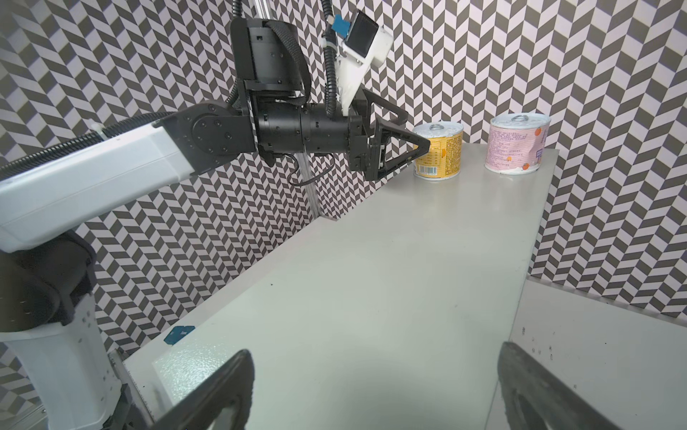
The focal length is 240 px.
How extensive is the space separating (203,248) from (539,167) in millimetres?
851

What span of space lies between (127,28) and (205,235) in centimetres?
47.8

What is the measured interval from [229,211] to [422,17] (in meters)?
0.725

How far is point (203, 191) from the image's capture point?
70.2cm

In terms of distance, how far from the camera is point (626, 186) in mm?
447

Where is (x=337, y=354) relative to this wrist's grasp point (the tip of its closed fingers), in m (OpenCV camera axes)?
(-0.016, 0.032, 0.068)

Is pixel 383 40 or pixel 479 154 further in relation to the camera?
pixel 479 154

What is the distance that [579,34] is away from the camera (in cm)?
39.2

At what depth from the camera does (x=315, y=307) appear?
19.7cm

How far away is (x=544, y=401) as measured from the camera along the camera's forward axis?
0.206 feet

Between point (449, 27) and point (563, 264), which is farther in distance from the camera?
point (563, 264)

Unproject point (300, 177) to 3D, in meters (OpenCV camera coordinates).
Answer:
(-0.258, -0.180, 0.986)

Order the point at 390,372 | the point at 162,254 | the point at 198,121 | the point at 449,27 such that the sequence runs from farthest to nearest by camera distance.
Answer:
1. the point at 162,254
2. the point at 449,27
3. the point at 198,121
4. the point at 390,372

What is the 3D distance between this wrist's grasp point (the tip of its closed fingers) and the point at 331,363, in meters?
0.076

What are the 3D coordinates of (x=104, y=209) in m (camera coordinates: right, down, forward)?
(-0.263, -0.015, 0.242)

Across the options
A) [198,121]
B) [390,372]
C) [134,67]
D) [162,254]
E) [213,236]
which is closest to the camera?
[390,372]

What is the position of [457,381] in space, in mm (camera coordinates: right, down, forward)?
(55, 86, 140)

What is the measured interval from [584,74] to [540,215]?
33.4cm

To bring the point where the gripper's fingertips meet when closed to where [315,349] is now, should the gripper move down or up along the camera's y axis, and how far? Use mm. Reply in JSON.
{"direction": "down", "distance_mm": 32}

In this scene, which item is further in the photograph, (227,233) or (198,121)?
(227,233)

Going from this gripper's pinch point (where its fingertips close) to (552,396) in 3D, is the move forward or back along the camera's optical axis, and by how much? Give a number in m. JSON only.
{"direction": "back", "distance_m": 0.033}

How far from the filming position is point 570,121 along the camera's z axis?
44.9cm

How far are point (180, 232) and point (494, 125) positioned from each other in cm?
79.4

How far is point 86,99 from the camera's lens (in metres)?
0.492

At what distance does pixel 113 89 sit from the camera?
517 millimetres

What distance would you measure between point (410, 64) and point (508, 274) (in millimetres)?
531

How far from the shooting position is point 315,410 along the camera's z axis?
13.7cm
